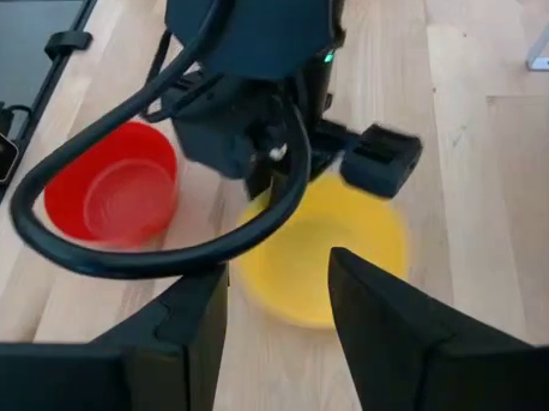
Question: In this photo, with respect to the yellow bowl @ (294, 271), does the red bowl @ (118, 195) appear left or right?
[A] right [B] left
Answer: B

Question: Does moving the gripper forward 7.8 cm result in the fingertips passing the yellow bowl @ (294, 271)?
[A] No [B] Yes
Answer: A

Question: For moving the yellow bowl @ (294, 271) to the red bowl @ (118, 195), state the direction in the image: up or down.
[A] up [B] down
Answer: A

